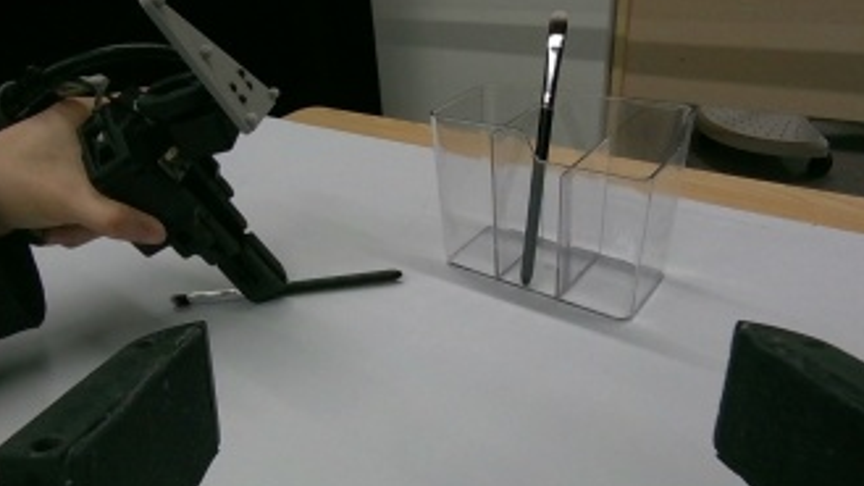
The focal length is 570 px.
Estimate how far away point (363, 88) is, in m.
1.648
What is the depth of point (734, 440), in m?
0.091
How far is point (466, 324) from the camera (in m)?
0.329
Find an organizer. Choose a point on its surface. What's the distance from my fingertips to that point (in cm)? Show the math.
Where the fingertips would meet: at (458, 342), depth ≈ 11.2 cm
Organizer: at (605, 179), depth ≈ 27.3 cm
Ahead = object depth - fingertip depth = 27.3 - 11.2 = 16.1 cm
Right of the fingertips ≈ 8.3 cm
Down from the fingertips ≈ -6.9 cm
Distance = sqrt(ahead^2 + right^2 + down^2) = sqrt(16.1^2 + 8.3^2 + (-6.9)^2) = 19.4 cm
